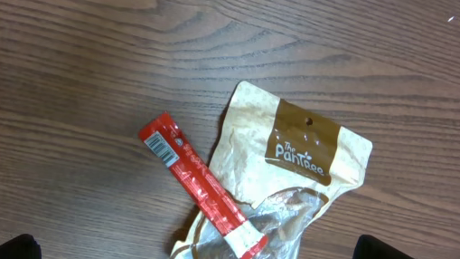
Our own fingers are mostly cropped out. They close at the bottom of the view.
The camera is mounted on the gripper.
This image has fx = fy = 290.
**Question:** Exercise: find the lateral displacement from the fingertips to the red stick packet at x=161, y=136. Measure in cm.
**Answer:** The side offset from the fingertips to the red stick packet at x=161, y=136 works out to 2.8 cm to the left.

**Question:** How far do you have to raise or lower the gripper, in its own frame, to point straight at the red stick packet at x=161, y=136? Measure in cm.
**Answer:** The up/down move of the end effector in its own frame that lines it up with the red stick packet at x=161, y=136 is 3.7 cm down.

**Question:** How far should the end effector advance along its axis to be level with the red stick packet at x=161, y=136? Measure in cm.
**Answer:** The along-axis distance from the fingertips to the red stick packet at x=161, y=136 works out to 17.7 cm.

